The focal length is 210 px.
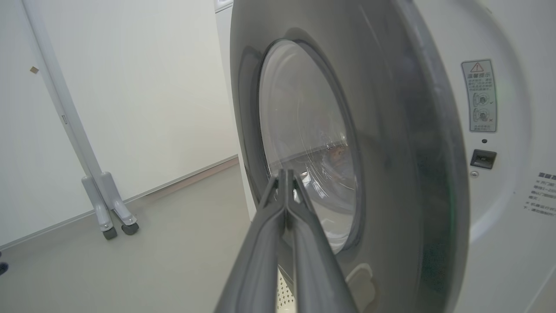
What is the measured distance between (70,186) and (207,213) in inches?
23.95

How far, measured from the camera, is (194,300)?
557mm

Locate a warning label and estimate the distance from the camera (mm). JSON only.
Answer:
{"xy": [479, 96], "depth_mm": 222}

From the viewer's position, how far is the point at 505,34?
0.183 m

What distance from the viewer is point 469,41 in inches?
8.30

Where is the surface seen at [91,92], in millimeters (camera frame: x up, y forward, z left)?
(260, 835, 751)

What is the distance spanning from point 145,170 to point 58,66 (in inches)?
20.34

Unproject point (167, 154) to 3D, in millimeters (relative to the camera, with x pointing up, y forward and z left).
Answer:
(9, 1040, 535)

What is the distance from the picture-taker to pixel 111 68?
2.797 ft

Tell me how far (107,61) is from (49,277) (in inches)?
32.35

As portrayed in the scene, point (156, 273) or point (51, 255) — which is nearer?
point (156, 273)

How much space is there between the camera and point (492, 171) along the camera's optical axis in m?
0.229

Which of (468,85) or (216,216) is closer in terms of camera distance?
(468,85)

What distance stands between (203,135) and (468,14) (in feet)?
3.559

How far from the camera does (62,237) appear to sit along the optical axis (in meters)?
0.892

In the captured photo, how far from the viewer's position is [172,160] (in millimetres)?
1057

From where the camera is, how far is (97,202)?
0.923 metres

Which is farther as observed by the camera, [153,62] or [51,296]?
[153,62]
